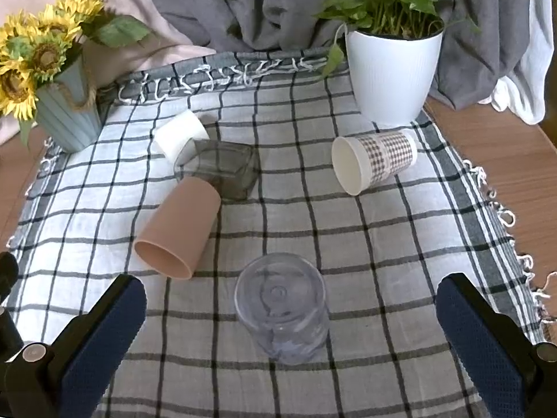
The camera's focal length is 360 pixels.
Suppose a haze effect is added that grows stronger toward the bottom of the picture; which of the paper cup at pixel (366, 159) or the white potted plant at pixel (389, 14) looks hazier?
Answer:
the paper cup
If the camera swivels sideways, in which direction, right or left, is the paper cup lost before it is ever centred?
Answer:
left
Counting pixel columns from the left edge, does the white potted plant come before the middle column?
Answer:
no
